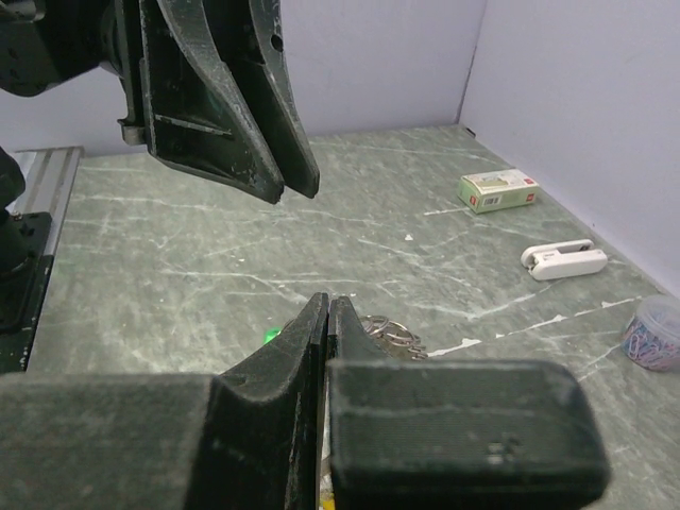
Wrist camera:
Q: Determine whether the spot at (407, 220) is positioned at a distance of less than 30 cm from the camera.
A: Nope
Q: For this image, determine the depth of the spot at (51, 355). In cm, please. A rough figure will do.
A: 39 cm
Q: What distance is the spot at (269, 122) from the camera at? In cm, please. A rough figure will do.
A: 21 cm
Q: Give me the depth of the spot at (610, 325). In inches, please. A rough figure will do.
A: 19 in
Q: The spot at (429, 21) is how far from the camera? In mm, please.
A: 750 mm
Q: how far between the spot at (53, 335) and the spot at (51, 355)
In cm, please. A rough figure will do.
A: 3 cm
